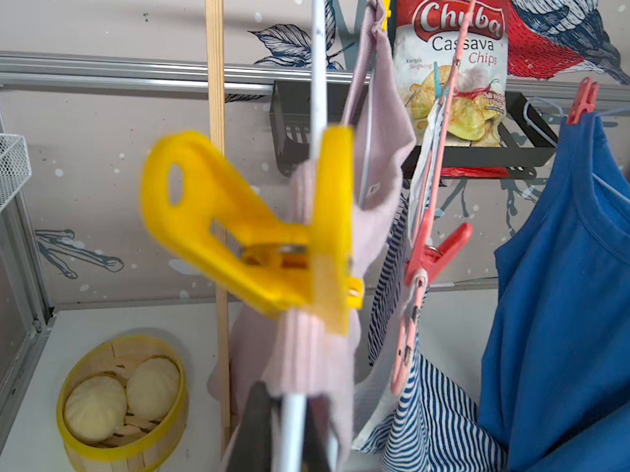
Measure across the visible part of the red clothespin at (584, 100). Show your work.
Actual size ≈ 5.1 cm
Edges: (577, 123), (592, 81)
Apparent size = √((592 − 577)² + (123 − 81)²) = 45 px
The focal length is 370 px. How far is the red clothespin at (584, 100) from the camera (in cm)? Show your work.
Depth = focal length × actual size ÷ apparent size = 370 × 5.1 ÷ 45 = 41.9 cm
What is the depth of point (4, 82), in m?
0.50
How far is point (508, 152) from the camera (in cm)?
50.7
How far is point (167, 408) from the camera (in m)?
0.50
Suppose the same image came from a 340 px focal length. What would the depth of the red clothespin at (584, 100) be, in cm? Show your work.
Depth = focal length × actual size ÷ apparent size = 340 × 5.1 ÷ 45 = 38.5 cm
